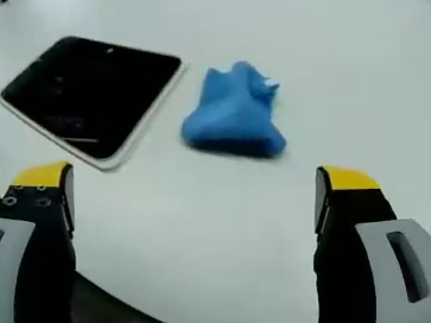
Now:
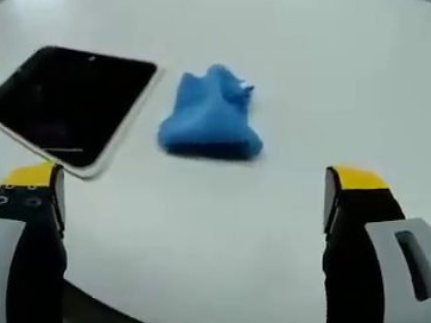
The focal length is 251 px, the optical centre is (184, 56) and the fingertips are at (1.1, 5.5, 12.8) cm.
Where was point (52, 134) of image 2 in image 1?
[71, 126]
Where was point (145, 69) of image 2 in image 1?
[169, 63]
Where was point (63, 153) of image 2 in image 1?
[83, 144]
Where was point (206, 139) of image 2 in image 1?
[229, 135]
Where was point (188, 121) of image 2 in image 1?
[211, 117]
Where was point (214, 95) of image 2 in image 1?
[239, 92]
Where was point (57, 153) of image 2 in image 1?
[77, 144]
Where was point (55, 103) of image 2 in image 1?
[74, 94]
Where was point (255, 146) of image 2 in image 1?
[278, 144]
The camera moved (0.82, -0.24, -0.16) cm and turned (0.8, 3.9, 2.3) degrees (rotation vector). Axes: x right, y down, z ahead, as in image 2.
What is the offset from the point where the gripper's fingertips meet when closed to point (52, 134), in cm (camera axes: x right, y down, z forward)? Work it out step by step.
Same point in image 1: (71, 126)
Lens distortion: too large to triangulate
Depth by eye ≈ 22.8 cm
Right of the camera ≈ -13.8 cm
Down from the camera ≈ 8.3 cm
Offset = (right, down, depth) - fingertips = (-13.8, 8.3, 22.8) - (1.1, 5.5, 12.8) = (-14.9, 2.8, 10.0) cm
If I closed now, would that point be between the fingertips? no
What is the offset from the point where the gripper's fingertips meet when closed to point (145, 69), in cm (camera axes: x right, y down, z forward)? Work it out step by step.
Same point in image 1: (169, 63)
Lens distortion: small
Without the rotation = (169, 63) rotated by (-0.8, -3.9, -2.3) degrees = (152, 68)
Parallax in x = 152 - 145 = 7 px, too small to triangulate
Depth by eye ≈ 30.3 cm
Right of the camera = (x - centre x) * depth / focal length = (145 - 184) * 30.3 / 251 = -4.7 cm
Down from the camera = (y - centre y) * depth / focal length = (69 - 56) * 30.3 / 251 = 1.6 cm
Offset = (right, down, depth) - fingertips = (-4.7, 1.6, 30.3) - (1.1, 5.5, 12.8) = (-5.8, -3.9, 17.5) cm
If I closed now, would that point be between the fingertips? no
